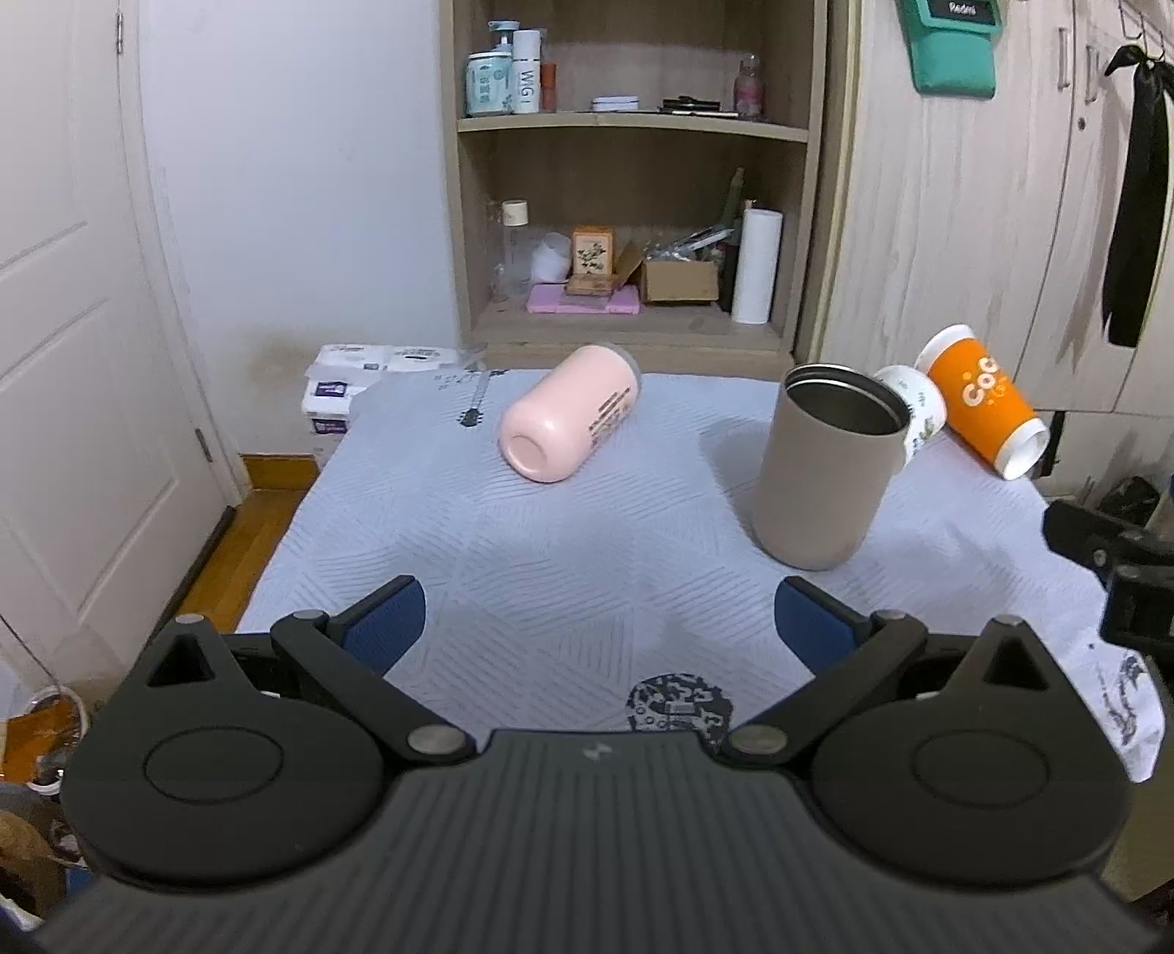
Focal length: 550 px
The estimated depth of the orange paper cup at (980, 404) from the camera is 15 inches.
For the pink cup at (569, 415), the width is 2 inches.
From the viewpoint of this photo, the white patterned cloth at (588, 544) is 13 inches away.
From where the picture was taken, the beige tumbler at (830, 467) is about 10 inches away.
